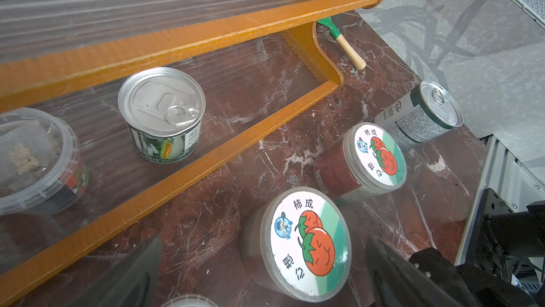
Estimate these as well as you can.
For the next grasp on the taller labelled tin at 161,101, shift left or shift right? -> The answer is left.
the tall tin at 424,113 less than 5.8 inches from the end effector fingertips
Reply YES or NO. -> NO
Robot self-check: advance 7 inches in gripper direction; still short of the taller labelled tin at 161,101? Reply YES or NO. -> NO
